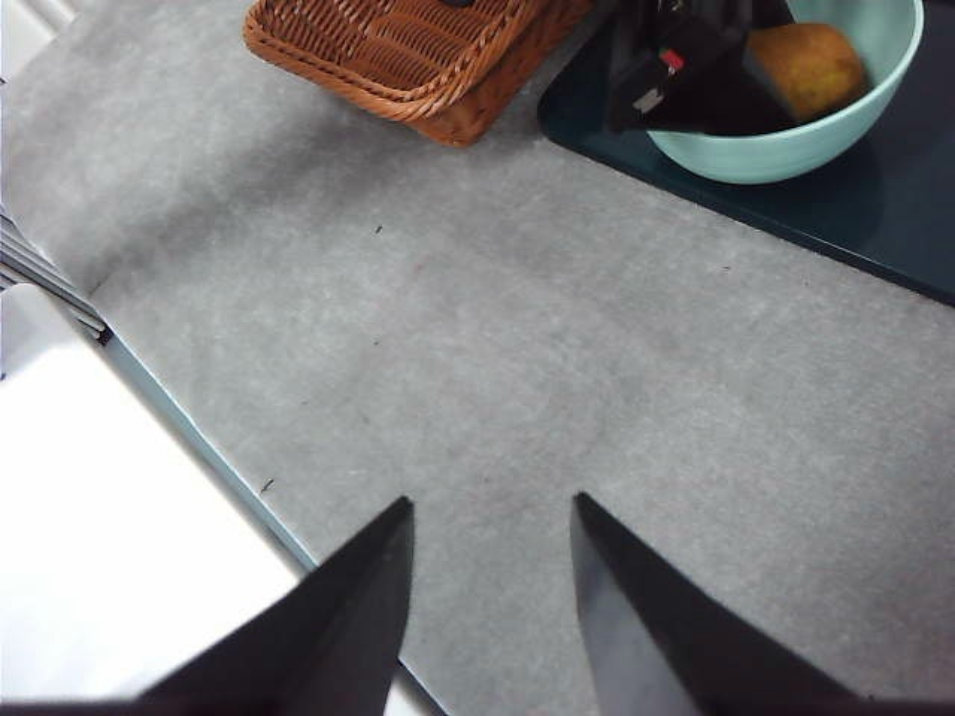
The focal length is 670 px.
How far do the fingertips need to slide left or right to match up with the brownish oval fruit at (808,58), in inches? Just the number. Use signs: + is right.

5.3

How far must I push the gripper forward so the fingertips line up with the teal bowl at (884,29), in inches? Just the number.

8.3

From the wrist camera, does the teal bowl at (884,29) show up left or right of the gripper?

right

Along the gripper's pointing direction, how far is the fingertip plane from the brownish oval fruit at (808,58), in inches? Just the number.

8.1

Find how much the teal bowl at (884,29) is above or below the end effector axis, per the wrist camera. Answer in inches. Just the number. Use signs: + is up.

3.9

